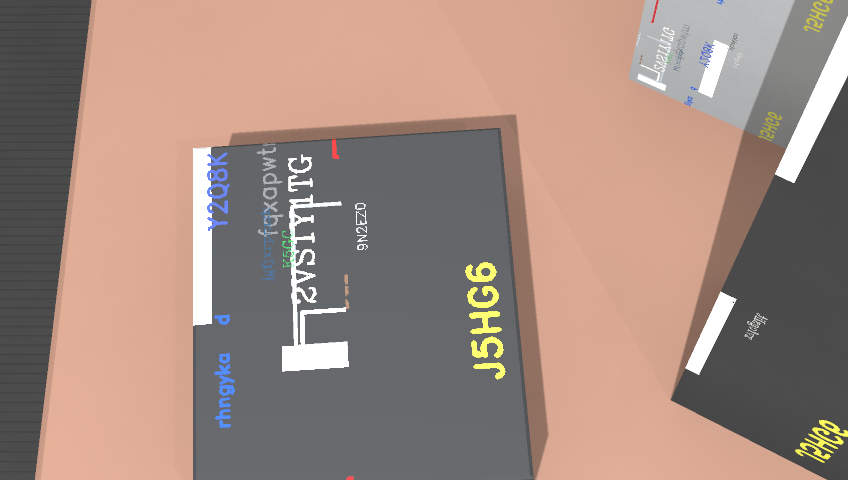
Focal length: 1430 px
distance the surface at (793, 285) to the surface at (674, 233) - 10 cm
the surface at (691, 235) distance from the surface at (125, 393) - 14 cm
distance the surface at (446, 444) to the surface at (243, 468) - 4 cm
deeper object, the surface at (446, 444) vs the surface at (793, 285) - The surface at (446, 444)
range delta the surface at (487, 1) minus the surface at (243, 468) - 8 cm
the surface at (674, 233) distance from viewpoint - 36 cm
